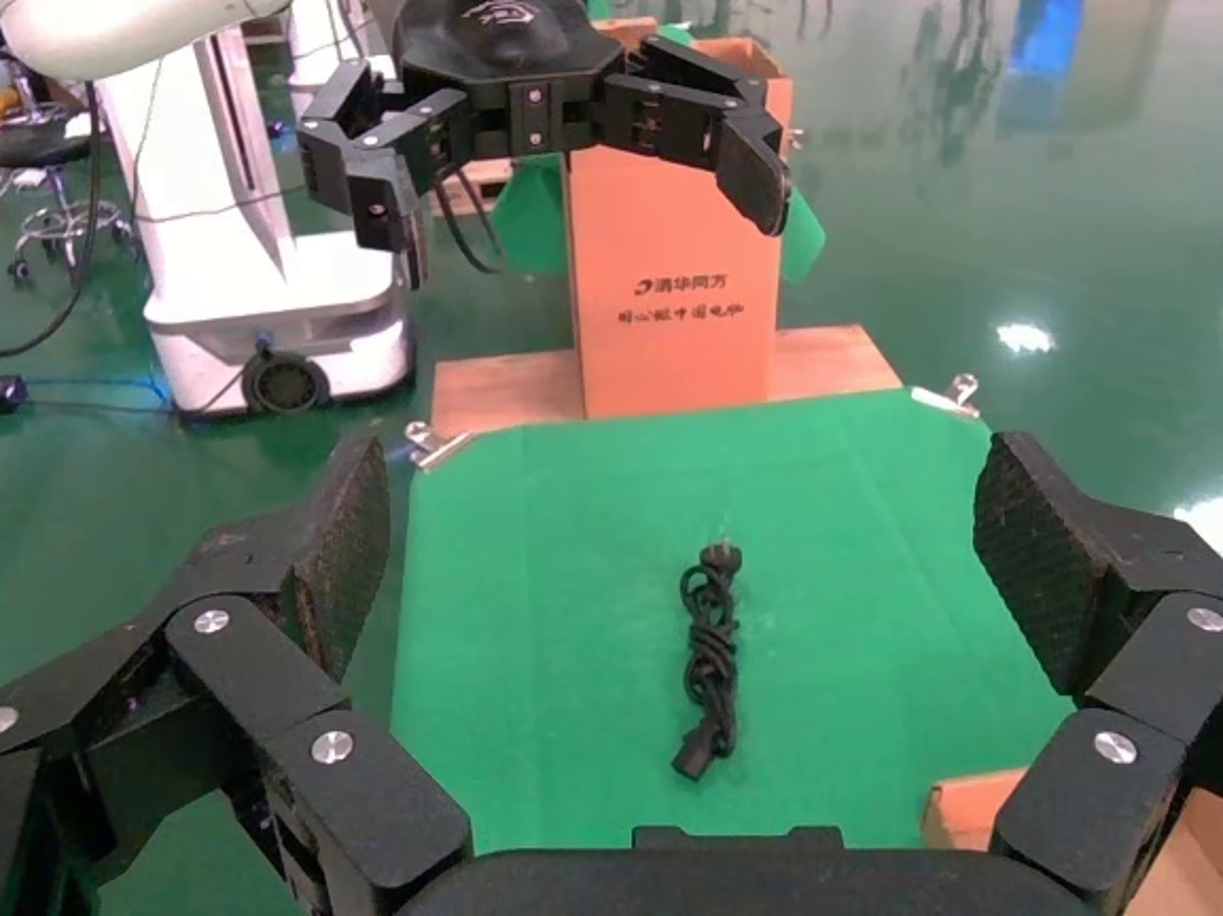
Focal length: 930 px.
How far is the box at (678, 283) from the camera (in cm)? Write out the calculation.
True size: about 35.3 cm
Opposite edges: (573, 283), (778, 283)
Size in pixels = 778 - 573 = 205 px
Depth = focal length * true size / size in pixels = 930 * 35.3 / 205 = 160.1 cm
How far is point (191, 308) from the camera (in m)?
1.93
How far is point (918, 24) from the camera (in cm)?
412.9
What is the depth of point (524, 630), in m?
0.75
